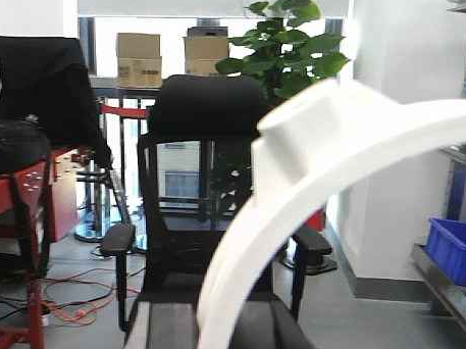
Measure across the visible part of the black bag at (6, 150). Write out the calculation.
Physical size ≈ 17.0 cm
Opposite edges: (0, 121), (11, 173)
Size in the image = √((11 - 0)² + (173 - 121)²) = 53 px
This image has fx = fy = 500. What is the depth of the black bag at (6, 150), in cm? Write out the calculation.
Depth = focal length · physical size / size in the image = 500 · 17.0 / 53 = 160.4 cm
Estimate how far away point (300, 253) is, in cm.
150.8
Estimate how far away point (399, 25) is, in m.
2.07
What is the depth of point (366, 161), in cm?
7.4
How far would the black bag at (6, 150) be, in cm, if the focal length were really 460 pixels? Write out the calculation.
Depth = focal length · physical size / size in the image = 460 · 17.0 / 53 = 147.5 cm
